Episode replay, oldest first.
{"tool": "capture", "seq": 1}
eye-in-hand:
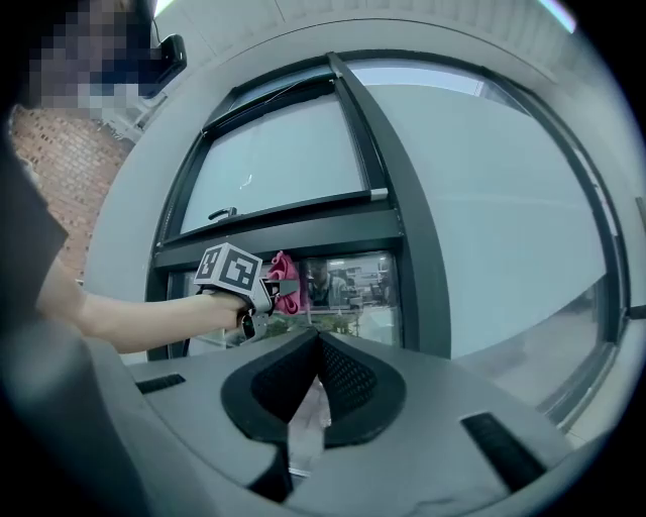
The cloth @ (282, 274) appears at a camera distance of 12.9 inches.
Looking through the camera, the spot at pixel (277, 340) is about 3.3 inches away.
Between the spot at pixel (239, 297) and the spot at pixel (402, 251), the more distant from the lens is the spot at pixel (402, 251).
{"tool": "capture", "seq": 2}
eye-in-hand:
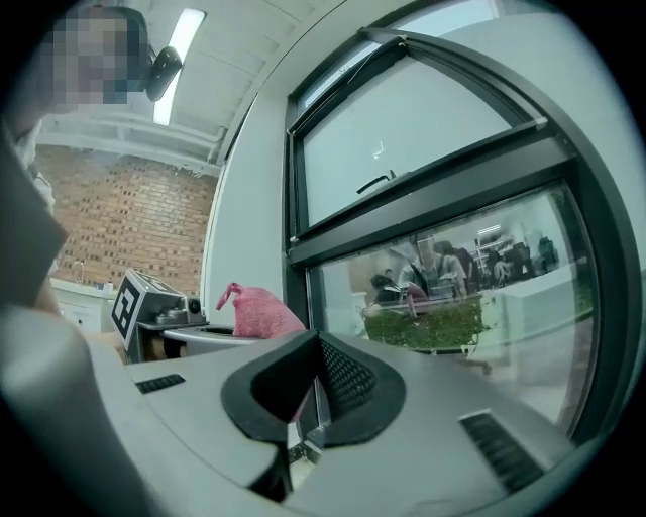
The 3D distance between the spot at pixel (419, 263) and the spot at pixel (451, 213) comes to 6.1 inches.
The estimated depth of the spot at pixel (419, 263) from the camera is 14.3 inches.
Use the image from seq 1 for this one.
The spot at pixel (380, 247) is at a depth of 12.2 inches.
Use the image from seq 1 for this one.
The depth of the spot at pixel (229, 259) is 7.8 inches.
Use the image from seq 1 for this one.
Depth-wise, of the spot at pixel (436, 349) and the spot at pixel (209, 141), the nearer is the spot at pixel (436, 349).
